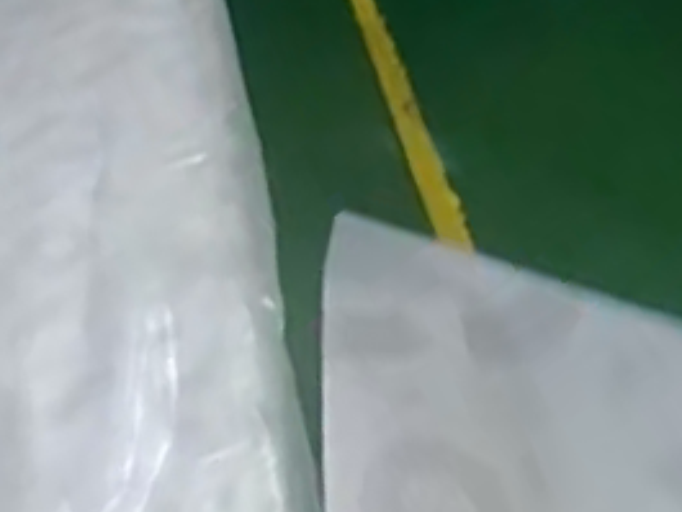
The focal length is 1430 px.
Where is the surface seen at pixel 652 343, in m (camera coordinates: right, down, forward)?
(0.058, 0.016, 0.267)

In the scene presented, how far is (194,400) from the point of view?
0.595m

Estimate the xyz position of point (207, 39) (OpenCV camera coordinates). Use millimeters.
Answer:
(-75, -121, 801)

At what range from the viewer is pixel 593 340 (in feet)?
0.897

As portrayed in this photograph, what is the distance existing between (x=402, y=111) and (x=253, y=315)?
34.3cm

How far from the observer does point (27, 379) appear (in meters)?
0.612

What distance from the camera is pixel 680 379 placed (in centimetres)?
26.7

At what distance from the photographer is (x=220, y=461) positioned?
55.7 centimetres

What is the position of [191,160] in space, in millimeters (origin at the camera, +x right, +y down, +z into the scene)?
(-74, -48, 716)

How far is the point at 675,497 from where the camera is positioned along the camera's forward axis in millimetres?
280

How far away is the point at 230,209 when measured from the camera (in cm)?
66.3

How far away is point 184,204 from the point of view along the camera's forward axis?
2.259 ft

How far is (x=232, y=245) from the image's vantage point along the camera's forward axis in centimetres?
64.4
